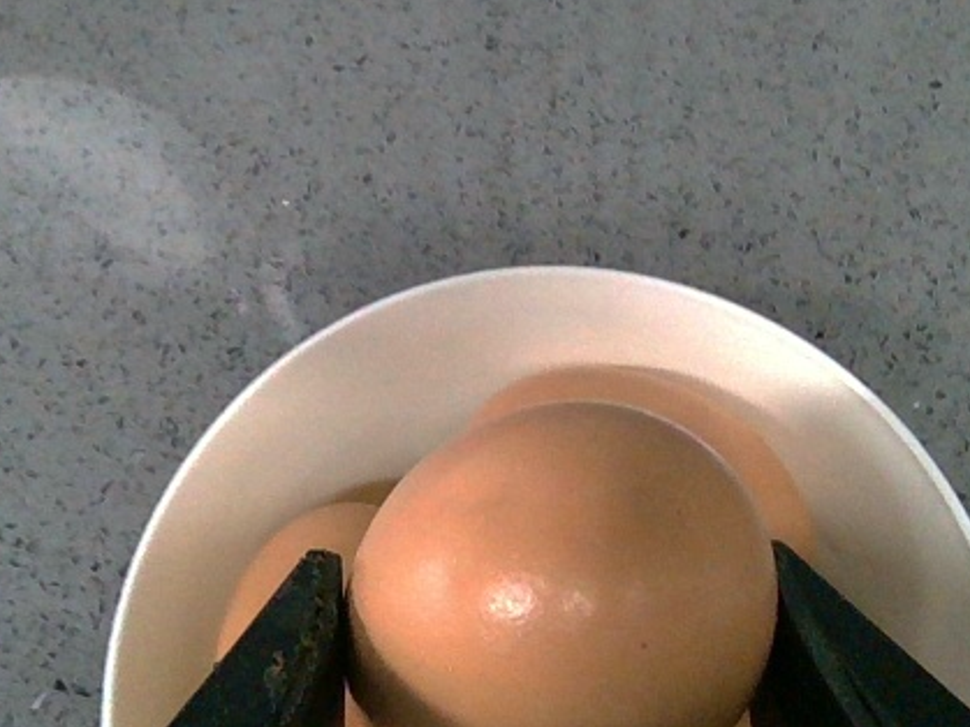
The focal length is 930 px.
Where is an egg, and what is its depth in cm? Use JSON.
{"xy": [563, 591], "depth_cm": 7.8}
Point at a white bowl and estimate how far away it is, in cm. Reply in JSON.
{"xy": [362, 399], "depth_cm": 15.0}
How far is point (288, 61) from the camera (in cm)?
25.0
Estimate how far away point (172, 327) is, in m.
0.211
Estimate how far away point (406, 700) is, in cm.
8.3
